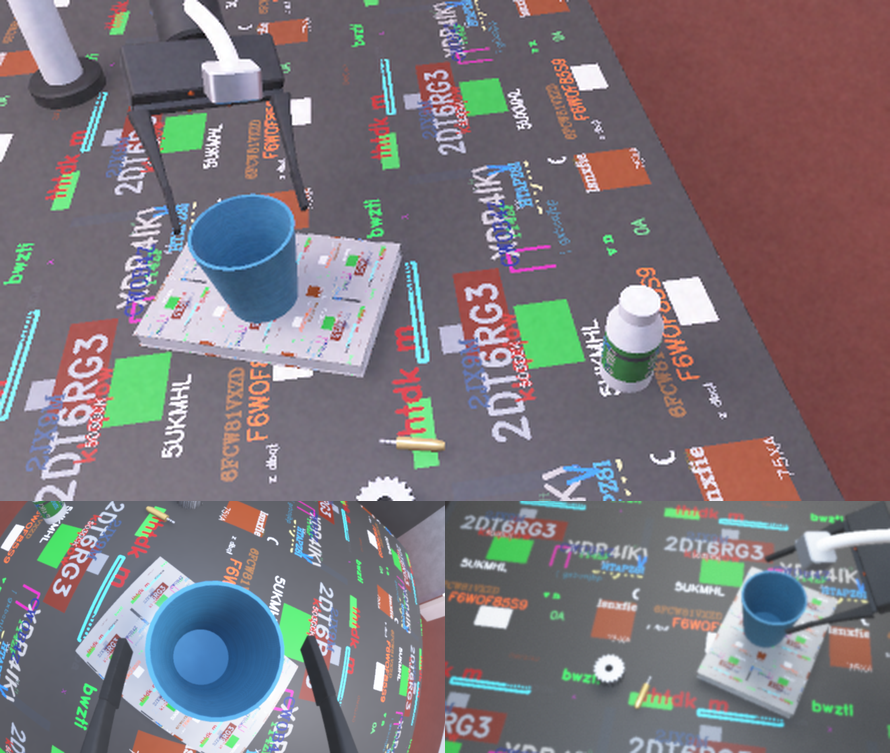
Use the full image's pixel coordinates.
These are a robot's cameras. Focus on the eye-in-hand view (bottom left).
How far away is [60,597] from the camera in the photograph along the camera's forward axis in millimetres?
184

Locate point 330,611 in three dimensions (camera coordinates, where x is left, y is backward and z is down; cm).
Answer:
(-17.0, -27.6, -2.3)

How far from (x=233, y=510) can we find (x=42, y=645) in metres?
0.333

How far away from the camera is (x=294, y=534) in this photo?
29.3 centimetres

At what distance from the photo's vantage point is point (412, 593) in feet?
1.304

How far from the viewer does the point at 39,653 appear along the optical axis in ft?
0.538

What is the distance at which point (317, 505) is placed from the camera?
0.339 meters

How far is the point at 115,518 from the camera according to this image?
0.223 meters

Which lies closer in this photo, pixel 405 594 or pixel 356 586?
pixel 356 586

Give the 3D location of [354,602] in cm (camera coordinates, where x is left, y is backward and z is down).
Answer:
(-24.0, -29.8, -4.1)

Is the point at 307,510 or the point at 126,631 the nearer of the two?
the point at 126,631

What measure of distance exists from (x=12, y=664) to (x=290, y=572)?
41.5cm

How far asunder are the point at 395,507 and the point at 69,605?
3.109 ft

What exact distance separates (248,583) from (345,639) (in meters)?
0.183

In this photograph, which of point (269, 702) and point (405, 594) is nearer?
point (269, 702)

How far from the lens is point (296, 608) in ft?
0.851

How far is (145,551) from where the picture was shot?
22.4 cm
